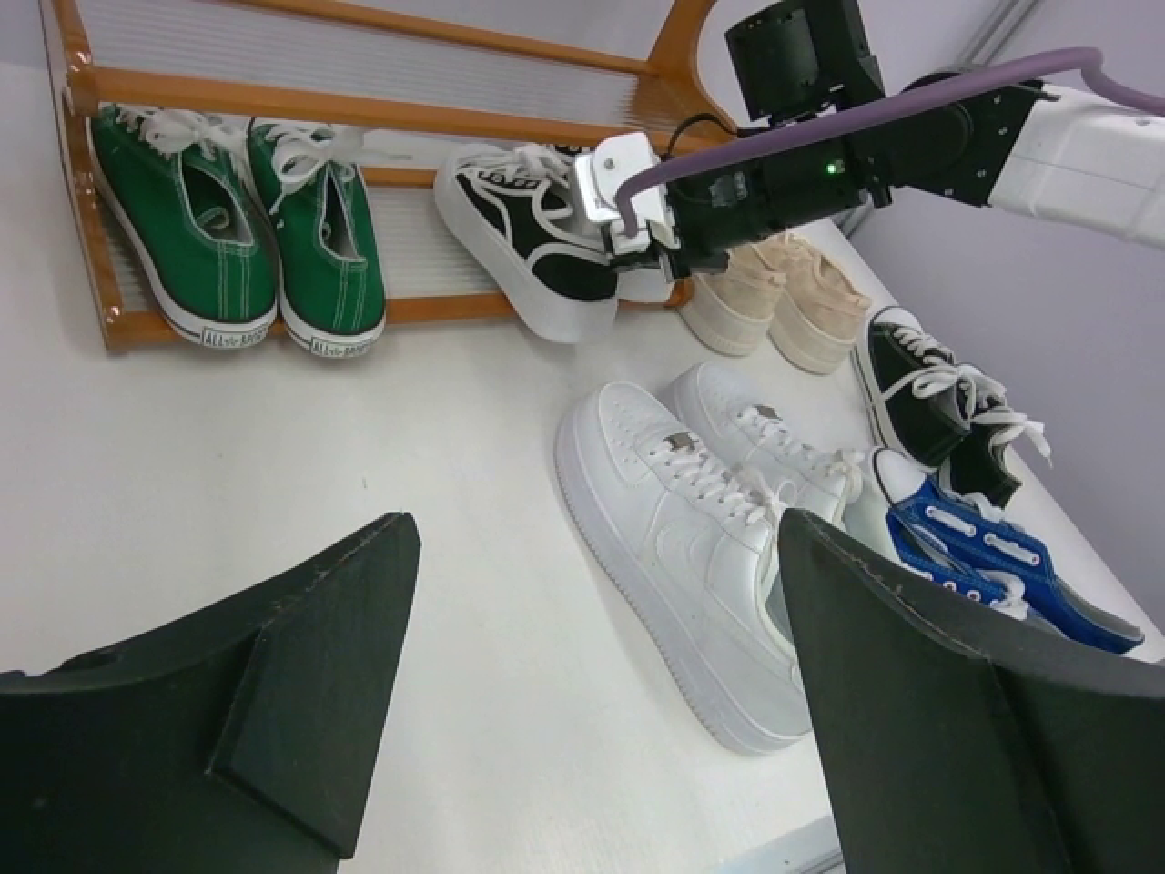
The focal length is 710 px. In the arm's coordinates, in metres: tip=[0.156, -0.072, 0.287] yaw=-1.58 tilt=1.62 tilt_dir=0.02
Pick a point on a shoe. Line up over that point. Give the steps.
Shoe: pixel (168, 181)
Spot straight below the gripper: (374, 844)
Offset right in the picture ≈ -0.214 m
Offset up in the picture ≈ 0.319 m
Picture right, in the arm's axes = (cos(yaw), sin(yaw)) = (cos(-1.58), sin(-1.58)) = (-0.009, -1.000)
Picture up, in the arm's axes = (-sin(yaw), cos(yaw)) = (1.000, -0.009)
Move = offset right * picture right + offset up * picture up = -0.214 * (-0.009, -1.000) + 0.319 * (1.000, -0.009) = (0.321, 0.211) m
Target = tip + move = (0.156, -0.072) + (0.321, 0.211) = (0.477, 0.139) m
Distance to move = sqrt(0.321^2 + 0.211^2) = 0.384 m
Lined up before moving (within 0.02 m)? 0.384 >= 0.02, so no
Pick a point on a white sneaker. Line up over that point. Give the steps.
White sneaker: pixel (714, 399)
Spot straight below the gripper: (374, 844)
Offset right in the picture ≈ 0.188 m
Offset up in the picture ≈ 0.326 m
Picture right, in the arm's axes = (cos(yaw), sin(yaw)) = (cos(-1.58), sin(-1.58)) = (-0.009, -1.000)
Picture up, in the arm's axes = (-sin(yaw), cos(yaw)) = (1.000, -0.009)
Move = offset right * picture right + offset up * picture up = 0.188 * (-0.009, -1.000) + 0.326 * (1.000, -0.009) = (0.324, -0.191) m
Target = tip + move = (0.156, -0.072) + (0.324, -0.191) = (0.480, -0.263) m
Distance to move = sqrt(0.324^2 + (-0.191)^2) = 0.376 m
Lined up before moving (within 0.02 m)? 0.376 >= 0.02, so no
